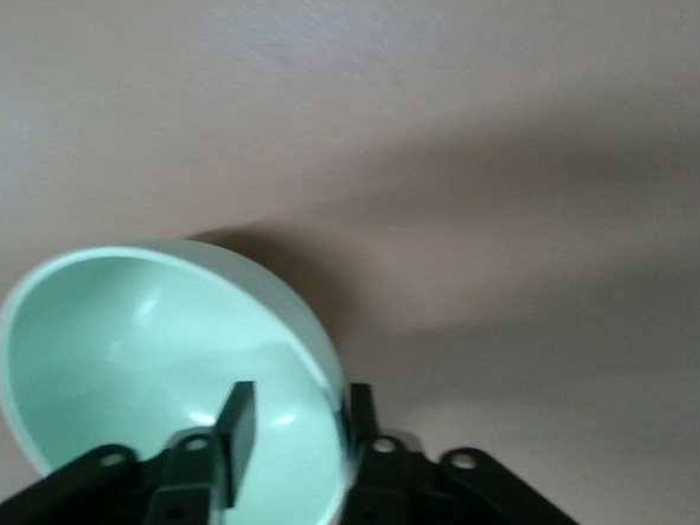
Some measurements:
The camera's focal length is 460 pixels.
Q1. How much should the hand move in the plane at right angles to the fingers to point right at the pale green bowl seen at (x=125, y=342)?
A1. 0.076 m left; 0.015 m up

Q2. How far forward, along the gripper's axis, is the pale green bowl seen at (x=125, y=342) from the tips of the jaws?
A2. About 0.028 m

